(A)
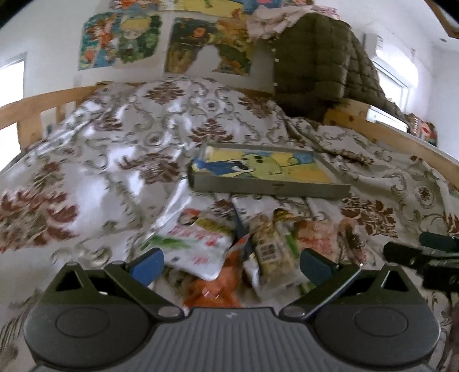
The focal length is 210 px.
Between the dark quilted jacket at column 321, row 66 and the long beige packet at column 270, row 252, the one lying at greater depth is the dark quilted jacket.
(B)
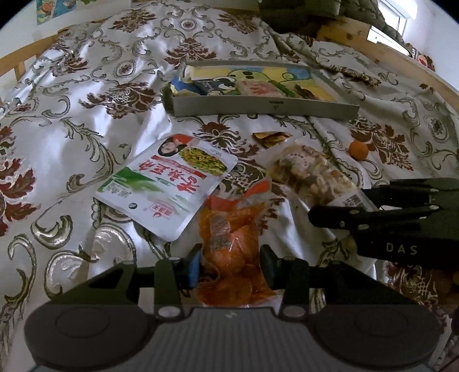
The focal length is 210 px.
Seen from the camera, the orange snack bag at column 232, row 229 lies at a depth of 14.4cm.
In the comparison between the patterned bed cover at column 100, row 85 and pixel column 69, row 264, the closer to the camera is pixel column 69, row 264.
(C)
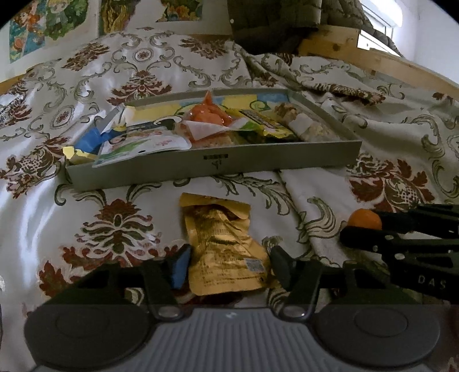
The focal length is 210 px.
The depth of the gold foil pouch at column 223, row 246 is 13.3cm.
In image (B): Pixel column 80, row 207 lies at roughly 15.2cm from the camera.
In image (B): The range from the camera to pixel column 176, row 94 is 29.9cm.
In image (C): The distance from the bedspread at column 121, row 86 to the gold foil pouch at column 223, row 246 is 50.9cm.
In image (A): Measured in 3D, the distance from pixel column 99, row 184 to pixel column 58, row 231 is 11.4cm.
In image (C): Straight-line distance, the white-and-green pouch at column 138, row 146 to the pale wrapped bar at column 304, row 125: 20.5cm.
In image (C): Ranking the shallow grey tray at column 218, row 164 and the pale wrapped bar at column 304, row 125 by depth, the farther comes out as the pale wrapped bar.
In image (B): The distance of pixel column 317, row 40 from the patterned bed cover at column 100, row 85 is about 69.0cm.
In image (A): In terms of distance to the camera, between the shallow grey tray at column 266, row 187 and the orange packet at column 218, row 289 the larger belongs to the shallow grey tray.
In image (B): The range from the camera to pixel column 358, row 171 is 25.5cm.
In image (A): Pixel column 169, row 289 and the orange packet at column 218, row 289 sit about 5.2cm from each other.
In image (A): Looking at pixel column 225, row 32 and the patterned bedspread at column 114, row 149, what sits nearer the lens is the patterned bedspread at column 114, row 149.
